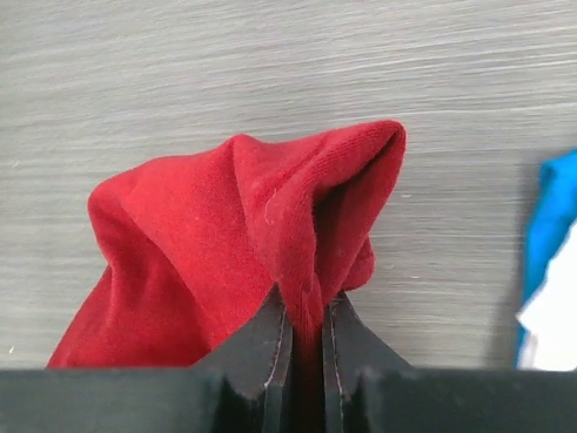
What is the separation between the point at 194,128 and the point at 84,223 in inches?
5.64

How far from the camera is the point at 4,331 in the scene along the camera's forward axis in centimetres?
46.8

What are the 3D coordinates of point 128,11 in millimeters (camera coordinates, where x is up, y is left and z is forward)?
(198, 154, 462)

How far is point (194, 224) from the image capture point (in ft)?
0.510

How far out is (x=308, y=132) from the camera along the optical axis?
1.283ft

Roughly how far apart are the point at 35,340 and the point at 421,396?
0.506 m

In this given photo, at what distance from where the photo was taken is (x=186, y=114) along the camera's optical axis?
1.409 ft

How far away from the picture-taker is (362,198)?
0.121 m

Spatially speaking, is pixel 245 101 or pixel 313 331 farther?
pixel 245 101

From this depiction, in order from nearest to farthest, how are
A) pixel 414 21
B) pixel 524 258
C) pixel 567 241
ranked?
1. pixel 567 241
2. pixel 524 258
3. pixel 414 21

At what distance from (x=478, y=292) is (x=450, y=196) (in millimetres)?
76

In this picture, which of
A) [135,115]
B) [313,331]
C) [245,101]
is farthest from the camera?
[135,115]

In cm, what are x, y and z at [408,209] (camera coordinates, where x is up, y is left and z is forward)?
(0.5, -9.4, 35.8)

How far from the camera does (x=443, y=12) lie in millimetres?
366

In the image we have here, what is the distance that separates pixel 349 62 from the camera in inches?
15.19

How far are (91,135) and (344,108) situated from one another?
0.250 meters

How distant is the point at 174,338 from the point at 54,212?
1.159 feet

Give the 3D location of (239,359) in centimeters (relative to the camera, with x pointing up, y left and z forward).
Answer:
(-2.6, 0.9, 8.3)

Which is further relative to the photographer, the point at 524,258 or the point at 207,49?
the point at 207,49

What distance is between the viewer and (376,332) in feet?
1.163

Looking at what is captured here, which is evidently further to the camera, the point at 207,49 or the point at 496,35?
the point at 207,49

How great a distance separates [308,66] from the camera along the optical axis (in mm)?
397

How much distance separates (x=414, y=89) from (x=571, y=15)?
12.5cm
